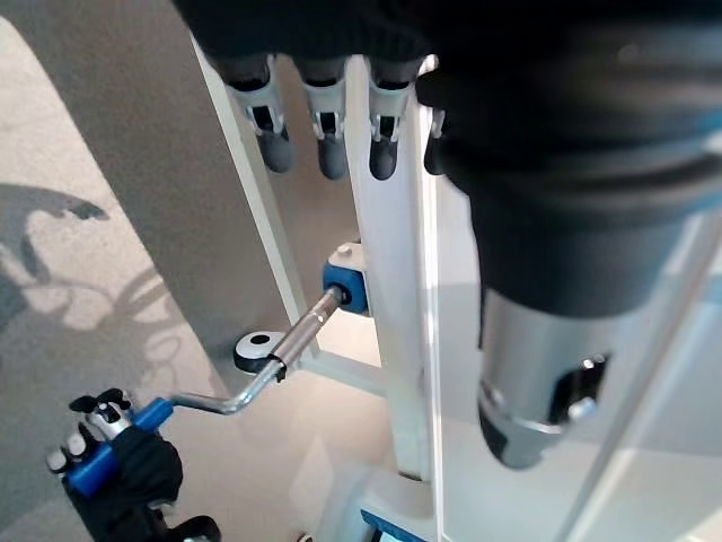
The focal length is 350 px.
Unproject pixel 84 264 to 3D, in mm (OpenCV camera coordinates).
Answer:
(-367, -33, 457)

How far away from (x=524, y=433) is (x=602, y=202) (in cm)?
5.6

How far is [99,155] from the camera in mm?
446

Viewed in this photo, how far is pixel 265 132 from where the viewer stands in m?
0.150

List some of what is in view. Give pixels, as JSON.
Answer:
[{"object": "crank", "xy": [271, 360]}]

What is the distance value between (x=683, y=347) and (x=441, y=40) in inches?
7.45

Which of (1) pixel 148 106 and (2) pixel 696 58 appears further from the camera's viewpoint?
(1) pixel 148 106

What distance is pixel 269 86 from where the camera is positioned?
0.402ft

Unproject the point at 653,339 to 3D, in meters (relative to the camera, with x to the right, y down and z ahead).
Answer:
(0.139, 0.024, 0.168)

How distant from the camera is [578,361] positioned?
0.066 meters

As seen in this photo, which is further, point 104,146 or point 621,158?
point 104,146

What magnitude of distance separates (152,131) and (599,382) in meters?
0.588

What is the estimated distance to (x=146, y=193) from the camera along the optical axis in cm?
49.4

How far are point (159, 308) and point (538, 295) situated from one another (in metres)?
0.586

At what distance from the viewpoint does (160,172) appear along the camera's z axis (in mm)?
503

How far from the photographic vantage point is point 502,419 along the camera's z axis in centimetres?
8.2

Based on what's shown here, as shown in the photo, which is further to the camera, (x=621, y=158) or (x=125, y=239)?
(x=125, y=239)

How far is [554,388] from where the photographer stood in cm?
7.1
